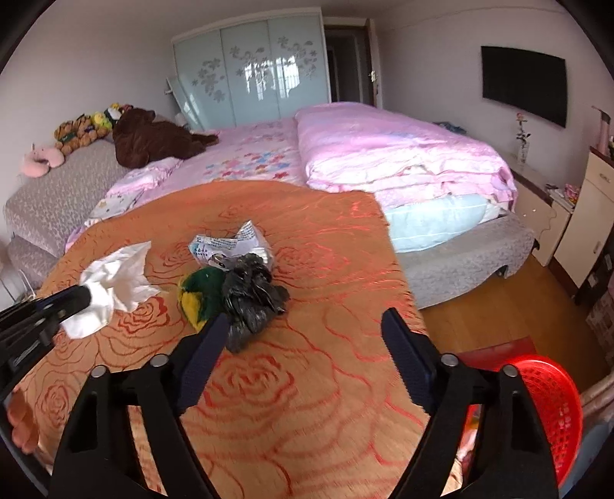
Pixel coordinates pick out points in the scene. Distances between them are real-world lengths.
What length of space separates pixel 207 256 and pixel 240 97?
12.013 feet

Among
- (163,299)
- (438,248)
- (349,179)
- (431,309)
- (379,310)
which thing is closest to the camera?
(379,310)

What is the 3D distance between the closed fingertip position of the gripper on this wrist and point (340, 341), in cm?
5.7

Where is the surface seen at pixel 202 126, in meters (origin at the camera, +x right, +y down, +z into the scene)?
(-1.591, -1.965, 3.064)

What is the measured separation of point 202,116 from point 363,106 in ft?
8.57

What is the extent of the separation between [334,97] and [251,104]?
1.33 m

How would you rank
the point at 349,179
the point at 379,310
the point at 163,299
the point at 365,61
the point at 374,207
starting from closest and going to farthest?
the point at 379,310 → the point at 163,299 → the point at 374,207 → the point at 349,179 → the point at 365,61

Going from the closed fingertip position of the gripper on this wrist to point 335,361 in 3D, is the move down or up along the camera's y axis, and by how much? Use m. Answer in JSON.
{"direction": "down", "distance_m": 0.042}

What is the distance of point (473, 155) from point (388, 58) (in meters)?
3.49

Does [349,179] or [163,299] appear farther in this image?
[349,179]

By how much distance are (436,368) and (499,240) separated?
3.128ft

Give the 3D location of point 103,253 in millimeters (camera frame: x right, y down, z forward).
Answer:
(-340, 2, 290)

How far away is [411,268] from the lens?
697 millimetres

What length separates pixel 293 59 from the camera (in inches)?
101.74

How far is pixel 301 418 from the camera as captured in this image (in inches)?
4.94

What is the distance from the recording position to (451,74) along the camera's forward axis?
5.210 feet

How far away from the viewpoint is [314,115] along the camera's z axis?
1.21m

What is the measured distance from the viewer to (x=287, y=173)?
2.648 feet

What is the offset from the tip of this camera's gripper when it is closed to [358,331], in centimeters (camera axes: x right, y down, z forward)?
(4.1, 2.5, 4.5)

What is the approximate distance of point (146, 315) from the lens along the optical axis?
195 millimetres

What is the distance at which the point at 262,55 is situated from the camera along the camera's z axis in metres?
2.50

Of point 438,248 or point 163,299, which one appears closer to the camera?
point 163,299

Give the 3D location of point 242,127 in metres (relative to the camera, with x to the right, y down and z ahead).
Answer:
(-0.601, -1.211, 2.005)

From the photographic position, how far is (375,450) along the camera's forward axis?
0.336ft

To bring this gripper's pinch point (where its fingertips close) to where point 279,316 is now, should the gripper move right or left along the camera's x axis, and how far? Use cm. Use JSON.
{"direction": "left", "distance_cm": 2.3}

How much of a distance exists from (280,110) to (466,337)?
3565 millimetres

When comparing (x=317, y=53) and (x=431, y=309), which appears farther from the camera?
(x=317, y=53)
